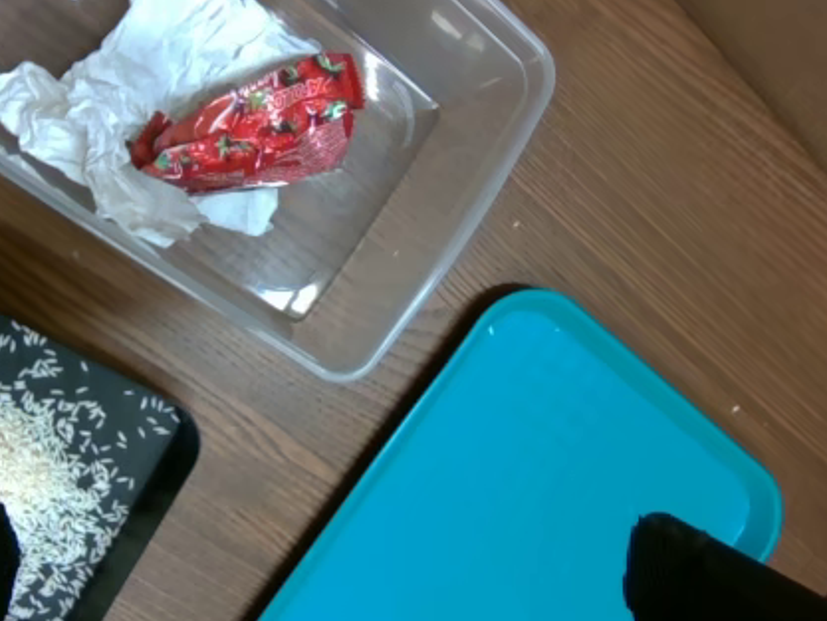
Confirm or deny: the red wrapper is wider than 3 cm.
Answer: yes
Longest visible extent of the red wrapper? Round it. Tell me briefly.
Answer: The length of the red wrapper is about 12 cm.
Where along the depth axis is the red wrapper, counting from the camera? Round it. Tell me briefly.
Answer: The distance between the lens and the red wrapper is 31 cm.
